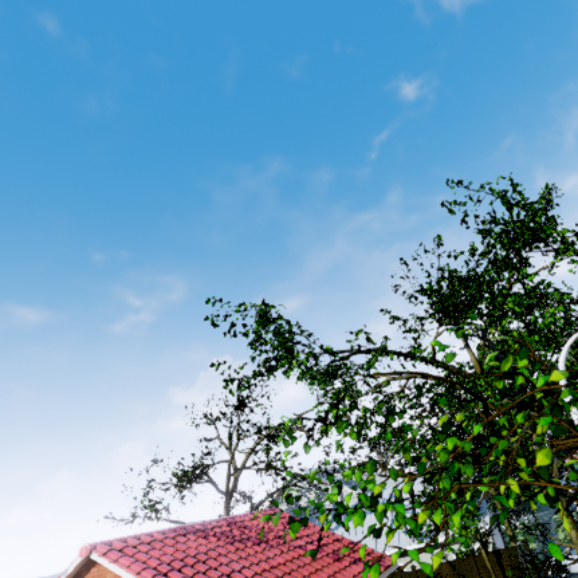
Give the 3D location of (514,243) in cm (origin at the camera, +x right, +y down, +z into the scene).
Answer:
(791, -159, 1404)

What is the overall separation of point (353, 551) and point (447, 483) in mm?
17757

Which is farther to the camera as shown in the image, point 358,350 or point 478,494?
point 358,350

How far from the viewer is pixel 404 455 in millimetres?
4666

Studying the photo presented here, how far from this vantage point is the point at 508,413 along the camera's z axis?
159 inches

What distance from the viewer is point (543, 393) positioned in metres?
3.55

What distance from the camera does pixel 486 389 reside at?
10529 mm

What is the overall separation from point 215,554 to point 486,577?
16.2 metres

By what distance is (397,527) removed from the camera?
138 inches

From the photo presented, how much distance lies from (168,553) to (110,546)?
5.56ft

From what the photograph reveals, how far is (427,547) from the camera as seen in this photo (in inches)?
125

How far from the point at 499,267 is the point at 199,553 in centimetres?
1348

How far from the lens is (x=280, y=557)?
52.3 ft

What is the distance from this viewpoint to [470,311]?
15.7 m

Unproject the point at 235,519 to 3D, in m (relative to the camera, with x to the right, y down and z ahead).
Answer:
(-2.09, 9.73, 19.25)

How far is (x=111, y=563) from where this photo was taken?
13.2 meters

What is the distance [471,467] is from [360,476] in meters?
1.04

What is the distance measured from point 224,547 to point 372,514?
670 inches

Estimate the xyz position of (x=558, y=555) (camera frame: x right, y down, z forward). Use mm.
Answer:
(1824, 1791, 2786)
